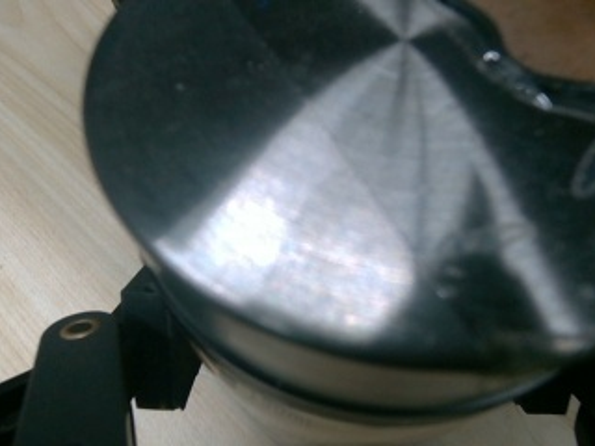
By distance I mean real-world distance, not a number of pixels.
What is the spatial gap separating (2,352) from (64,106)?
0.489 feet

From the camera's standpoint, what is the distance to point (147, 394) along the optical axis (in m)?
0.08

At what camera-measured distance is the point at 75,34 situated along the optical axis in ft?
0.91

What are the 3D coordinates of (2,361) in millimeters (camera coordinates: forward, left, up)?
(204, 149, -70)

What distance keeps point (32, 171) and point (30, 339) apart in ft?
0.32

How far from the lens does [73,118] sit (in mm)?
253

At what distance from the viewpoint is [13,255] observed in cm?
22.3

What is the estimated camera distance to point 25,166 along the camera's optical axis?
0.24 m

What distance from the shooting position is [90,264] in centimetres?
22.0

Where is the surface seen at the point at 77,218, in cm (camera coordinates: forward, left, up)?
(23.0, 12.5, 0.3)

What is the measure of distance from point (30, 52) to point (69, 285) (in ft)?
0.56

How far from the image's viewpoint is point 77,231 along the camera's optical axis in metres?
0.23

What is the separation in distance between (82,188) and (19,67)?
4.25 inches

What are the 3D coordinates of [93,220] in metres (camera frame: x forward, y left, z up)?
(0.229, 0.115, 0.002)

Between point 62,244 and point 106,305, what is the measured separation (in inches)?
1.81

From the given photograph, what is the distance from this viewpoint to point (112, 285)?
216 millimetres

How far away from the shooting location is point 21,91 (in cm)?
26.2
